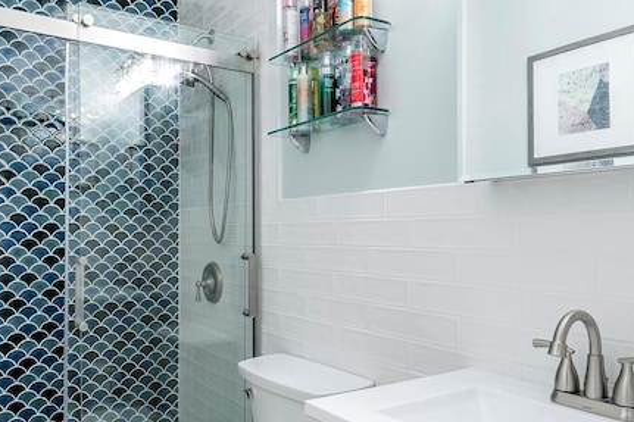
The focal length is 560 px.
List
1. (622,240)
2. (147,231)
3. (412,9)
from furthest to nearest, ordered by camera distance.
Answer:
(147,231)
(412,9)
(622,240)

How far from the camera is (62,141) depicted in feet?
8.19

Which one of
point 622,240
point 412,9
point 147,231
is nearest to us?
point 622,240

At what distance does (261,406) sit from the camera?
165 centimetres

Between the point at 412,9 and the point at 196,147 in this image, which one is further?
the point at 196,147

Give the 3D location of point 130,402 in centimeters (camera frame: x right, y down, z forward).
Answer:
(-65, 66, 188)

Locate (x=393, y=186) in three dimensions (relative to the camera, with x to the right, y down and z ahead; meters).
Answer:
(0.22, -0.07, 1.62)

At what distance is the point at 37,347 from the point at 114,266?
0.86 meters

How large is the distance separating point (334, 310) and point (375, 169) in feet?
1.54

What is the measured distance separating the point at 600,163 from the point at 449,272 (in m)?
0.47

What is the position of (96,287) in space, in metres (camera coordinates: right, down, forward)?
(-0.73, 0.25, 1.83)

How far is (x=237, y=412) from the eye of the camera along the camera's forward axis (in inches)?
82.7

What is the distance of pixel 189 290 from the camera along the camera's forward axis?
6.70 feet

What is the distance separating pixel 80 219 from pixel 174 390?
2.28 feet

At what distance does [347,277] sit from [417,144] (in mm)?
467

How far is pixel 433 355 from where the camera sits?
4.77 feet

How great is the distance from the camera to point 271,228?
84.5 inches

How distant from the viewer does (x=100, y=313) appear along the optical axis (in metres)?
1.83

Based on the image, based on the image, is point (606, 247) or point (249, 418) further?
point (249, 418)

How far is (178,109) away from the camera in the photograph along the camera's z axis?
6.71 ft

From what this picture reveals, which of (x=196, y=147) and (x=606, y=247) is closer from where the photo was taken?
(x=606, y=247)

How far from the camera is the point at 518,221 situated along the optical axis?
126cm

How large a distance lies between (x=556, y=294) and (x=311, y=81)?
1.05 meters
